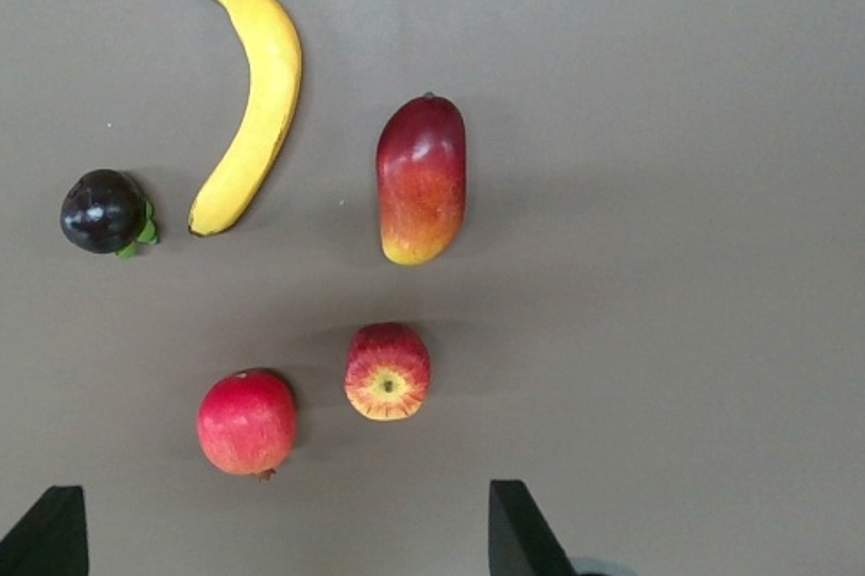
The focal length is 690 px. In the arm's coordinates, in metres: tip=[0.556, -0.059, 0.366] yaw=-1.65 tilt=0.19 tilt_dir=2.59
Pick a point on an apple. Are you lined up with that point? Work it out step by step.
Apple: at (390, 363)
Spot straight below the gripper: (363, 196)
Gap right in the picture: about 0.020 m
Gap up in the picture: about -0.111 m
Picture right, in the arm's axes = (cos(yaw), sin(yaw)) = (cos(-1.65), sin(-1.65)) = (-0.079, -0.997)
Picture up, in the arm's axes = (-sin(yaw), cos(yaw)) = (0.997, -0.079)
Move = gap right * picture right + gap up * picture up = 0.020 * (-0.079, -0.997) + (-0.111) * (0.997, -0.079) = (-0.112, -0.011) m
Target = tip + move = (0.556, -0.059) + (-0.112, -0.011) = (0.444, -0.070) m
Distance to move = sqrt((-0.112)^2 + (-0.011)^2) = 0.113 m
Lined up (within 0.02 m)? 0.113 >= 0.02, so no
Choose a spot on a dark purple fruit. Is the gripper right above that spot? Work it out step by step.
Dark purple fruit: at (108, 214)
Spot straight below the gripper: (363, 196)
Gap right in the picture: about -0.181 m
Gap up in the picture: about -0.001 m
Picture right, in the arm's axes = (cos(yaw), sin(yaw)) = (cos(-1.65), sin(-1.65)) = (-0.079, -0.997)
Picture up, in the arm's axes = (-sin(yaw), cos(yaw)) = (0.997, -0.079)
Move = gap right * picture right + gap up * picture up = -0.181 * (-0.079, -0.997) + (-0.001) * (0.997, -0.079) = (0.013, 0.181) m
Target = tip + move = (0.556, -0.059) + (0.013, 0.181) = (0.569, 0.122) m
Distance to move = sqrt(0.013^2 + 0.181^2) = 0.181 m
Lined up (within 0.02 m)? 0.181 >= 0.02, so no
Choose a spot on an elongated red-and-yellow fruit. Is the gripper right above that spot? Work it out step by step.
Elongated red-and-yellow fruit: at (421, 148)
Spot straight below the gripper: (363, 196)
Gap right in the picture: about 0.042 m
Gap up in the picture: about 0.042 m
Picture right, in the arm's axes = (cos(yaw), sin(yaw)) = (cos(-1.65), sin(-1.65)) = (-0.079, -0.997)
Picture up, in the arm's axes = (-sin(yaw), cos(yaw)) = (0.997, -0.079)
Move = gap right * picture right + gap up * picture up = 0.042 * (-0.079, -0.997) + 0.042 * (0.997, -0.079) = (0.039, -0.045) m
Target = tip + move = (0.556, -0.059) + (0.039, -0.045) = (0.595, -0.104) m
Distance to move = sqrt(0.039^2 + (-0.045)^2) = 0.060 m
Lined up (within 0.02 m)? 0.060 >= 0.02, so no
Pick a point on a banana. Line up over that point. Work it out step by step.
Banana: at (261, 22)
Spot straight below the gripper: (363, 196)
Gap right in the picture: about -0.067 m
Gap up in the picture: about 0.128 m
Picture right, in the arm's axes = (cos(yaw), sin(yaw)) = (cos(-1.65), sin(-1.65)) = (-0.079, -0.997)
Picture up, in the arm's axes = (-sin(yaw), cos(yaw)) = (0.997, -0.079)
Move = gap right * picture right + gap up * picture up = -0.067 * (-0.079, -0.997) + 0.128 * (0.997, -0.079) = (0.133, 0.057) m
Target = tip + move = (0.556, -0.059) + (0.133, 0.057) = (0.689, -0.002) m
Distance to move = sqrt(0.133^2 + 0.057^2) = 0.145 m
Lined up already (within 0.02 m)? 0.145 >= 0.02, so no
